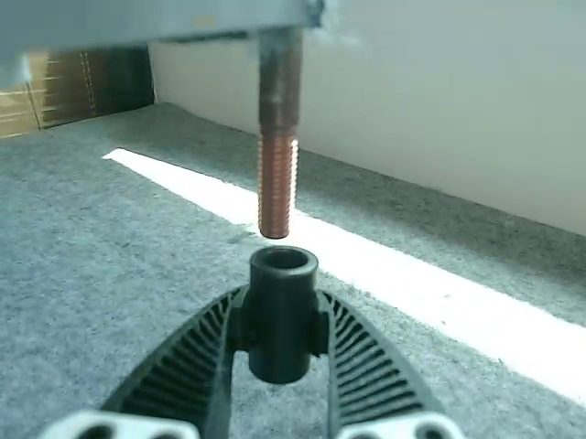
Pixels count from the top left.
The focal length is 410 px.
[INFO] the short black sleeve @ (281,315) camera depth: 0.114 metres.
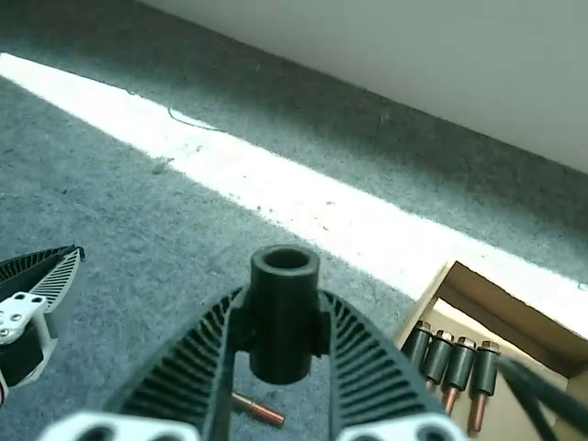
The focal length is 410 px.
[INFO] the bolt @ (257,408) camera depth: 0.337 metres.
